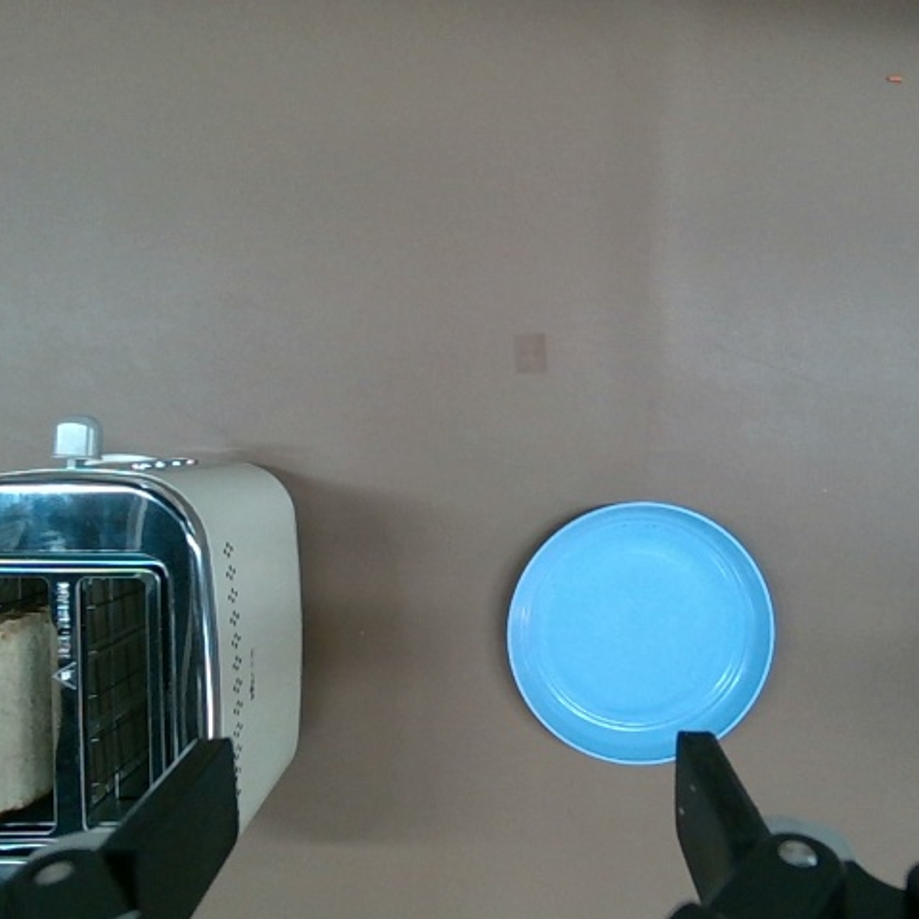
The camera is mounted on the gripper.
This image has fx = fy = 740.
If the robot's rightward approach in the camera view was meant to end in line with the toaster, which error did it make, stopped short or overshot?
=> overshot
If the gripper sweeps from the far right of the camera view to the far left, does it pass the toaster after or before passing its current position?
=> after
